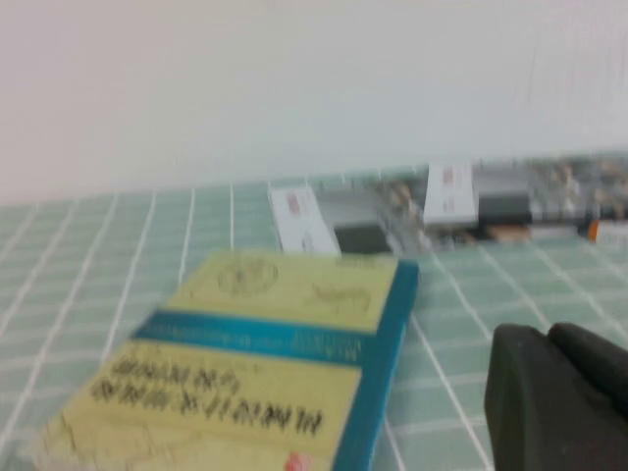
<question>How long would a straight line from point <611, 286> to point <532, 352> be? (Unit: centimetres)</question>
<answer>approx. 45.1 centimetres</answer>
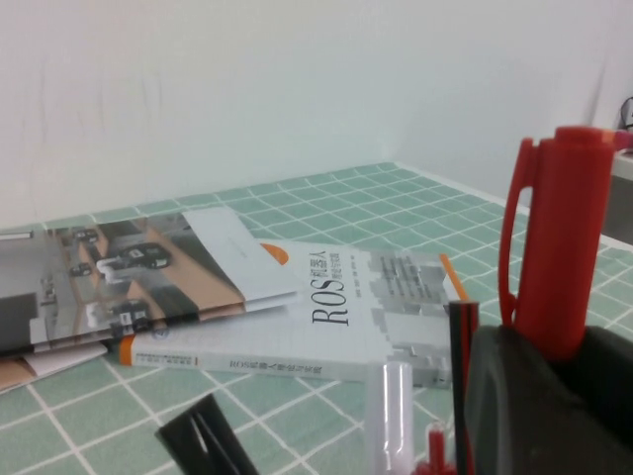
<question>How long would a straight line from point <341, 221> to point <187, 54> be? (Unit: centimetres)</question>
<answer>approx. 22.8 centimetres</answer>
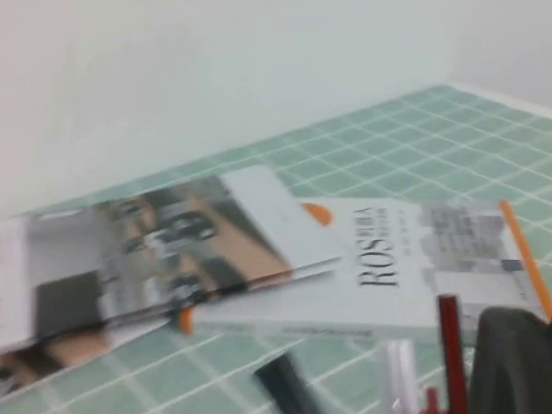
<question>How long would a straight line from point <118, 295> to point <415, 106> be? (Unit: centimetres)</question>
<answer>approx. 48.0 centimetres</answer>
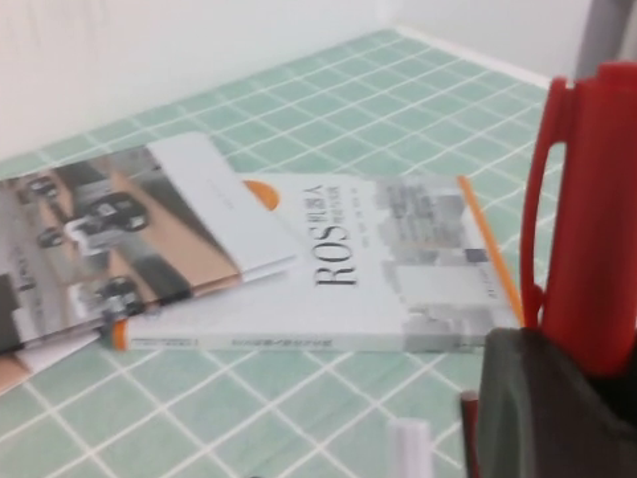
<question>How long would a straight line from point <439, 52> to point <194, 13> be? (Unit: centimetres)</question>
<answer>approx. 25.8 centimetres</answer>
